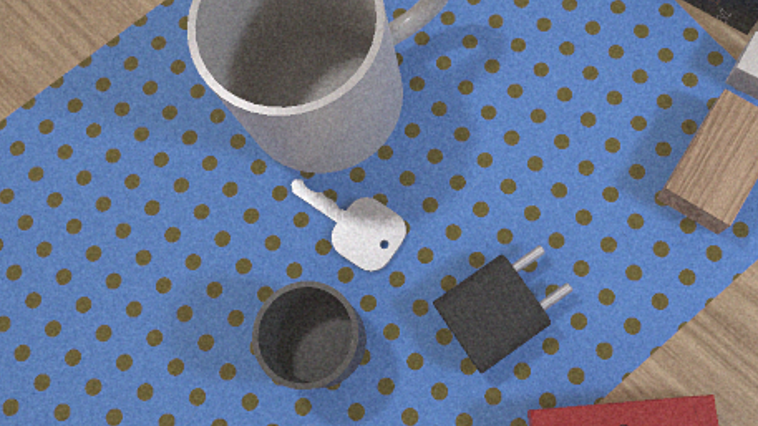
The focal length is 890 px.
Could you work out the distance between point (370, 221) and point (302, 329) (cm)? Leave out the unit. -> 5.3
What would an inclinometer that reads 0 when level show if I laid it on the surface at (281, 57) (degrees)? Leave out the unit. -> 0
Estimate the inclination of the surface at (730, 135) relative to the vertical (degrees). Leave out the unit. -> 90
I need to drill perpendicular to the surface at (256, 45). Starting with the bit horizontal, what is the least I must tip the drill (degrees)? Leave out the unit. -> 0
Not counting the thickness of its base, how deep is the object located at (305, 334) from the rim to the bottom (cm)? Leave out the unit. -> 2.8
